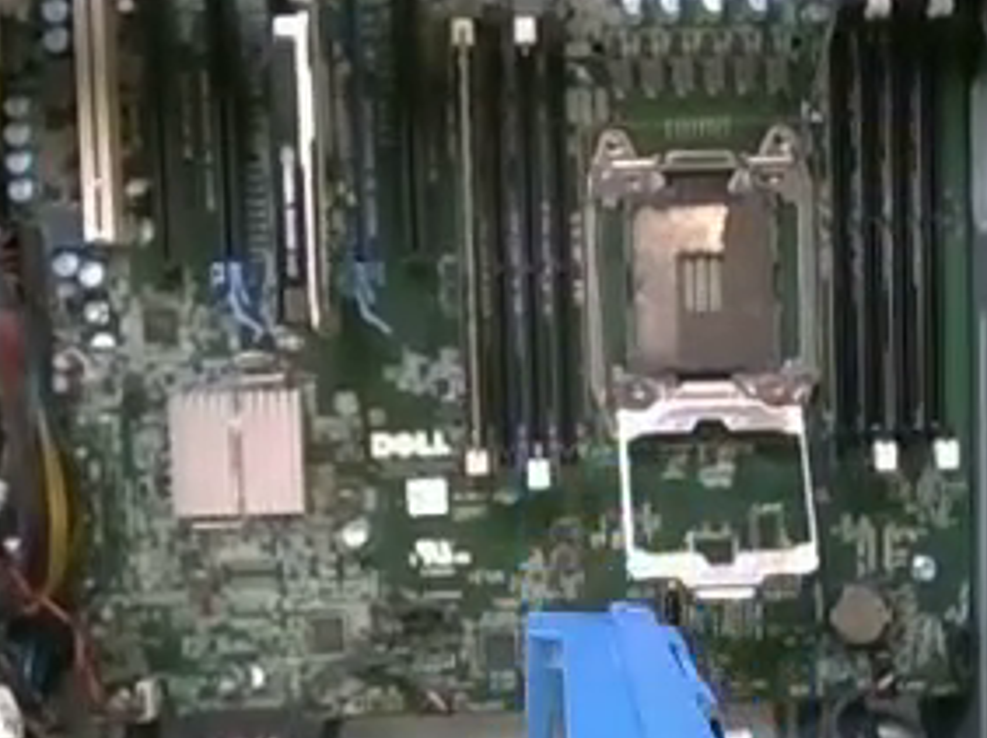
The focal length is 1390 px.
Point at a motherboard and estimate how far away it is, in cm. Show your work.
Position in the image: (484, 201)
Endpoints: (46, 278), (965, 229)
Size in the image = √((965 - 46)² + (278 - 229)²) = 920 px
True size ≈ 31.4 cm
Distance from the camera = focal length × true size / size in the image = 1390 × 31.4 / 920 = 47.4 cm
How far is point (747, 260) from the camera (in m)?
0.472
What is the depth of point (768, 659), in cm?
49.0
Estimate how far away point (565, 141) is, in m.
0.468
